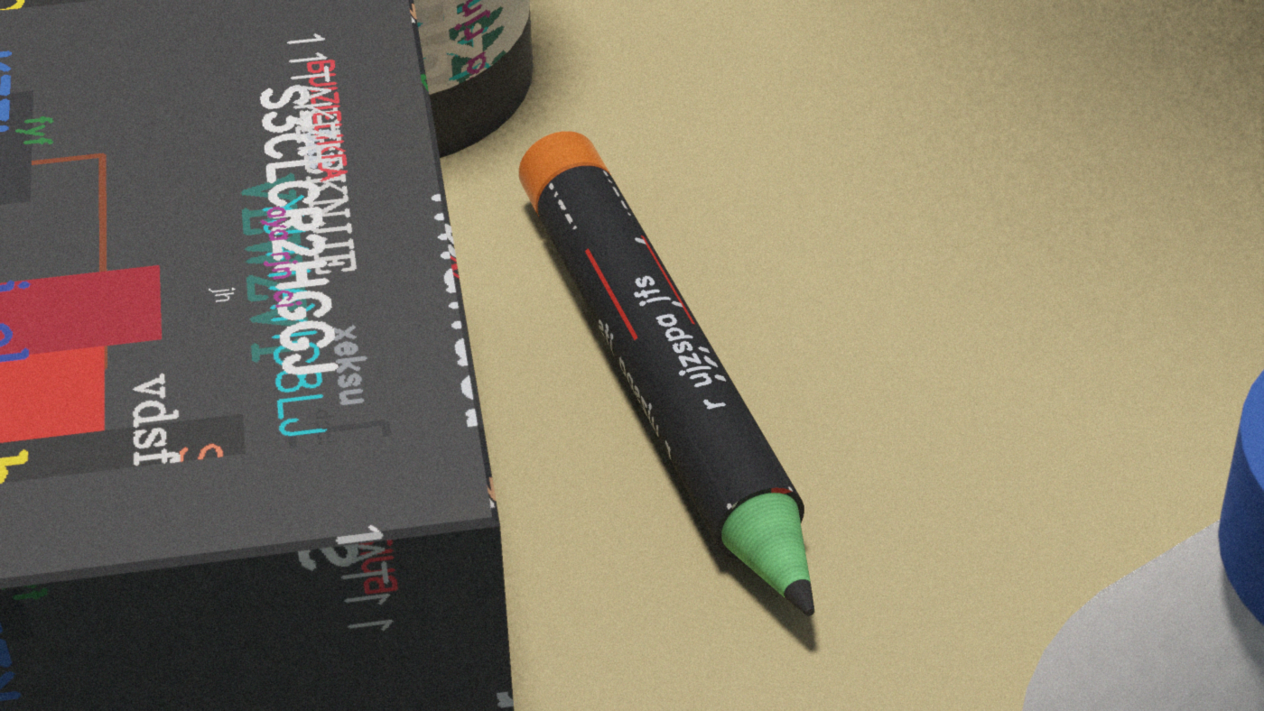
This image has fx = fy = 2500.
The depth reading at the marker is forty centimetres.
